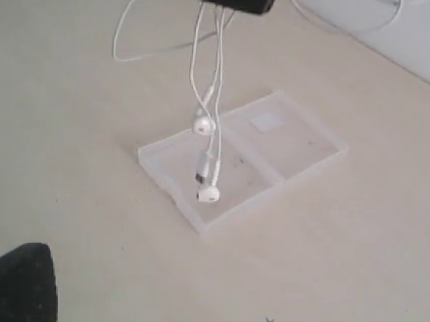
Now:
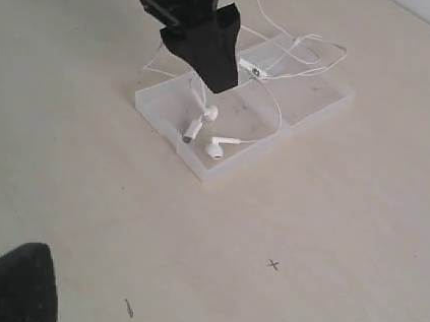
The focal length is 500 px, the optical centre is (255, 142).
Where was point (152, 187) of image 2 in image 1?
[153, 244]
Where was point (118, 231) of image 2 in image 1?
[119, 289]
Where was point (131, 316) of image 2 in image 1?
out of view
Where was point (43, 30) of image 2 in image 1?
[51, 89]
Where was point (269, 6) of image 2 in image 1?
[267, 61]
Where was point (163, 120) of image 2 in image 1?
[164, 176]
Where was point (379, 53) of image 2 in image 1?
[372, 106]
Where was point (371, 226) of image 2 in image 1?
[365, 281]
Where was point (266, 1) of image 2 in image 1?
[264, 56]
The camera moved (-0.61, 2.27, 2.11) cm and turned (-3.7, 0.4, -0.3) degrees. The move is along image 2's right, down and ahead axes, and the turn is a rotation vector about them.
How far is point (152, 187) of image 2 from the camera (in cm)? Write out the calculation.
Match in image 1: (153, 244)
Lens distortion: small
Corrected for the turn = (153, 244) rotated by (3.7, -0.4, 0.3) degrees = (150, 210)
Disparity in y = 210 - 187 = 23 px
Pixels from centre = 210 - 142 = 68 px
Depth = (focal length * move down - pixels from centre * move ahead) / disparity = (500 * 2.27 - 68 * 2.11) / 23 = (1135 - 143.48) / 23 = 991.52 / 23 = 43.1 cm
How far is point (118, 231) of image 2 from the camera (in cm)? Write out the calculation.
Match in image 1: (119, 289)
Lens distortion: small
Corrected for the turn = (119, 289) rotated by (3.7, -0.4, 0.3) degrees = (117, 254)
Disparity in y = 254 - 231 = 23 px
Pixels from centre = 254 - 142 = 112 px
Depth = (focal length * move down - pixels from centre * move ahead) / disparity = (500 * 2.27 - 112 * 2.11) / 23 = (1135 - 236.32) / 23 = 898.68 / 23 = 39.1 cm
